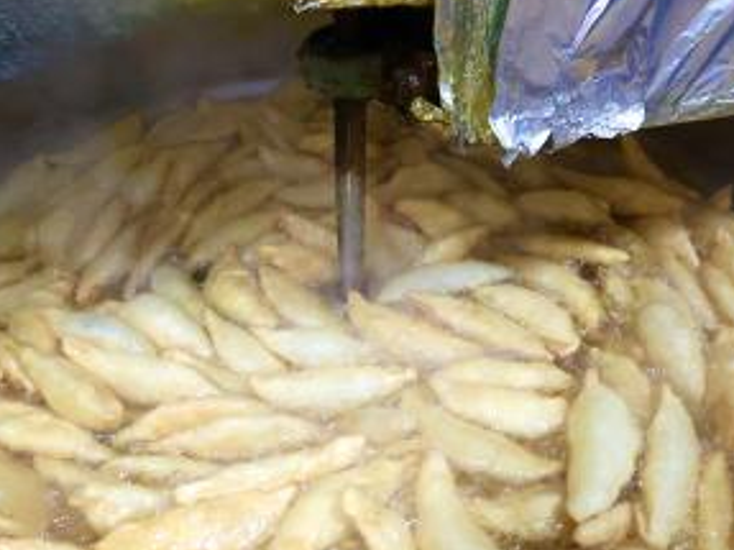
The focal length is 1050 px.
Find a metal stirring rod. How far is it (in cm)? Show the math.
Location: (349, 190)
Endpoints: (346, 298), (349, 98)
Size in the image = sqrt((349 - 346)^2 + (298 - 98)^2) = 200 px
Actual size: about 12.5 cm
Distance from the camera = focal length * actual size / size in the image = 1050 * 12.5 / 200 = 65.6 cm
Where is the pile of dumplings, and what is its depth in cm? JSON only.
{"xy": [351, 466], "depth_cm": 60.8}
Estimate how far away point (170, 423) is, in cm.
63.8
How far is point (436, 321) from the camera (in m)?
0.698
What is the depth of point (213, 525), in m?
0.574
